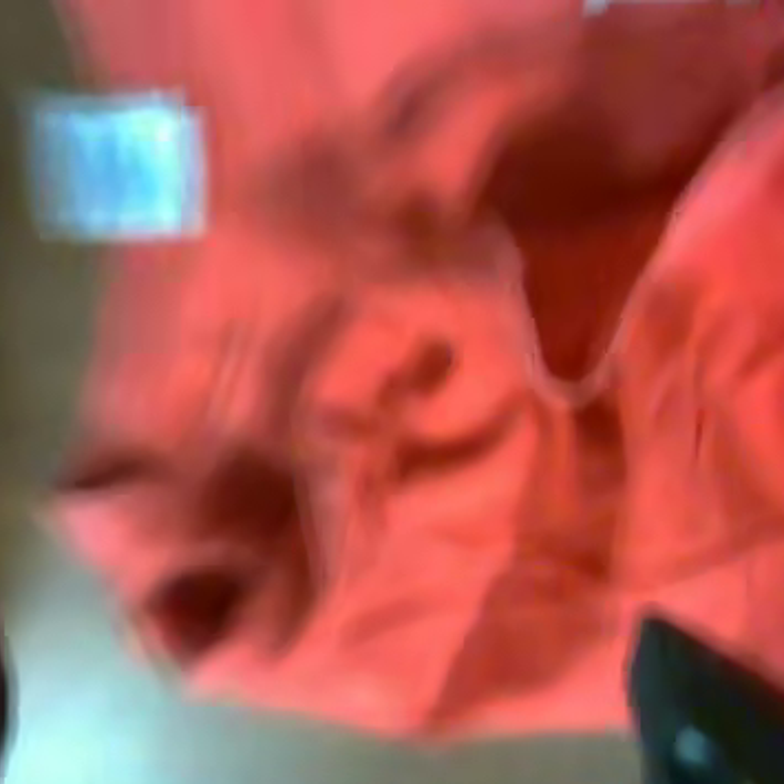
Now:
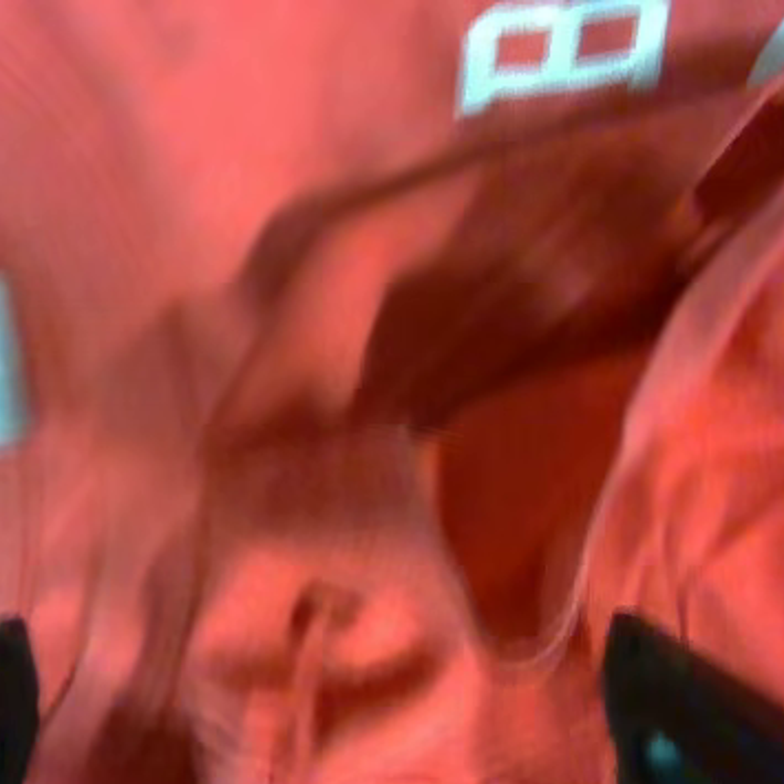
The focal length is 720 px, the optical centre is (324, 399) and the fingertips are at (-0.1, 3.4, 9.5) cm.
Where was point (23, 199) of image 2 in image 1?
[216, 32]
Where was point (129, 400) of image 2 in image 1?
[281, 200]
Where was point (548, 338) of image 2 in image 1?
[622, 186]
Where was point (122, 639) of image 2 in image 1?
[250, 389]
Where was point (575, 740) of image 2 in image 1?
[596, 509]
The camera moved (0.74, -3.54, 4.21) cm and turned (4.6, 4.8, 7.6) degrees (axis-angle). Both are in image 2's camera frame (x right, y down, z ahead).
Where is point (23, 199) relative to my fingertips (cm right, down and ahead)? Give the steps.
Match in image 1: (216, 32)
Lens distortion: small
Corrected for the turn = (216, 32) rotated by (-4.6, -4.8, -7.6) degrees = (115, 117)
Shift in x = 115 - 23 = 92 px
Pixels from centre = 115 - 324 = -209 px
Depth = (focal length * move right - pixels from centre * move ahead) / shift = (720 * 0.74 - (-209) * 4.21) / 92 = (532.8 - (-879.89)) / 92 = 1412.69 / 92 = 15.4 cm
Right of the camera = (x - centre x) * depth / focal length = (23 - 324) * 15.4 / 720 = -6.4 cm
Down from the camera = (y - centre y) * depth / focal length = (199 - 399) * 15.4 / 720 = -4.3 cm
From the fingertips = (right, down, depth) - fingertips = (-6.4, -4.3, 15.4) - (-0.1, 3.4, 9.5) = (-6.3, -7.7, 5.9) cm
Between the fingers? no
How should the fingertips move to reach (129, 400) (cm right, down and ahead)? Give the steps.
Match in image 1: (281, 200)
Lens distortion: small
Corrected for the turn = (281, 200) rotated by (-4.6, -4.8, -7.6) degrees = (199, 271)
Shift in y = 271 - 400 = -129 px
Pixels from centre = 271 - 399 = -128 px
Depth = (focal length * move down - pixels from centre * move ahead) / shift = (720 * (-3.54) - (-128) * 4.21) / (-129) = (-2548.8 - (-538.88)) / (-129) = -2009.92 / (-129) = 15.6 cm
Right of the camera = (x - centre x) * depth / focal length = (129 - 324) * 15.6 / 720 = -4.2 cm
Down from the camera = (y - centre y) * depth / focal length = (400 - 399) * 15.6 / 720 = 0.0 cm
From the fingertips = (right, down, depth) - fingertips = (-4.2, 0.0, 15.6) - (-0.1, 3.4, 9.5) = (-4.1, -3.4, 6.1) cm
Between the fingers? no
